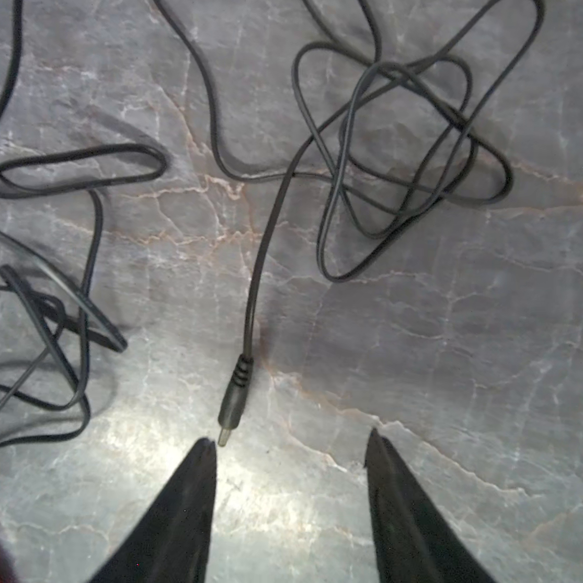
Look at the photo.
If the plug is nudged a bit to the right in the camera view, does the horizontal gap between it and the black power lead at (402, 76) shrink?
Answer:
yes
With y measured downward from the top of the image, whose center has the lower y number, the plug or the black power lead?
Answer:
the black power lead
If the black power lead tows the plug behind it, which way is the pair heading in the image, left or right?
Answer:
right
